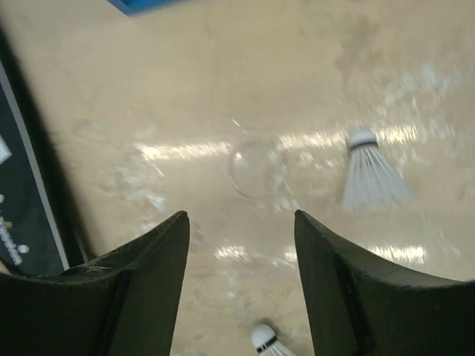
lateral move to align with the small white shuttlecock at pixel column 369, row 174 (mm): 120 to the right
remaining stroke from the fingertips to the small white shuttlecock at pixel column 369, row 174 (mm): 99
